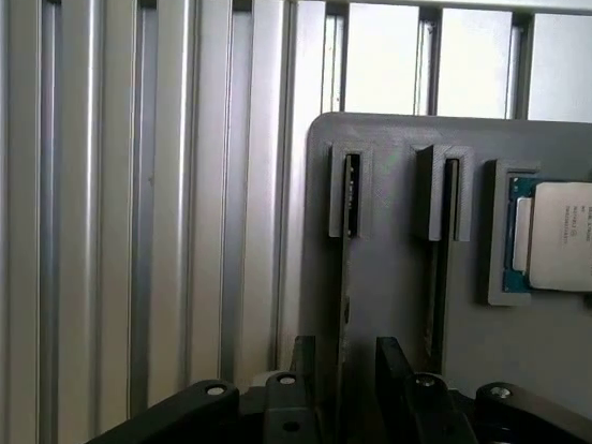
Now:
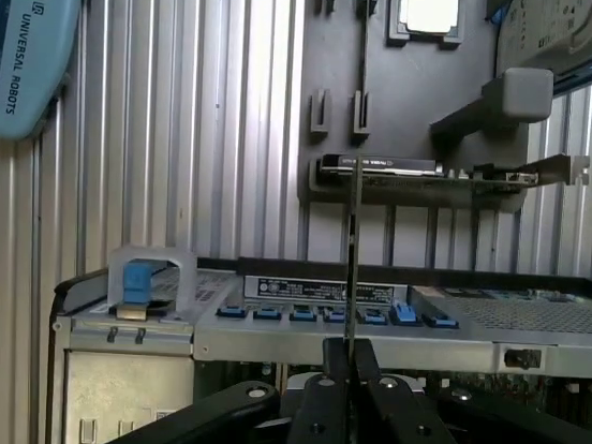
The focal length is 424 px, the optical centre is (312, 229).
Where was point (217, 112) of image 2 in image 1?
hidden
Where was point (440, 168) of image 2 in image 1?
out of view
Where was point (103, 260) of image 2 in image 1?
out of view
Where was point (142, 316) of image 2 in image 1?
out of view
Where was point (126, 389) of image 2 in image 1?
out of view
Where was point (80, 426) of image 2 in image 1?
out of view
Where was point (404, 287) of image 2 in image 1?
out of view
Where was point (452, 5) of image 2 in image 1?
out of view
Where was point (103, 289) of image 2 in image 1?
out of view
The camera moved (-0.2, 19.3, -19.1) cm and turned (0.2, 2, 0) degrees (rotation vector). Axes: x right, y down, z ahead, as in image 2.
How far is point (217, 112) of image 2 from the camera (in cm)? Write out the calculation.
Match in image 1: hidden, so can't triangulate
Depth ≈ 37.4 cm
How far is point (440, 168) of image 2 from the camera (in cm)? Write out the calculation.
Match in image 1: out of view, so can't triangulate
Depth ≈ 30.6 cm
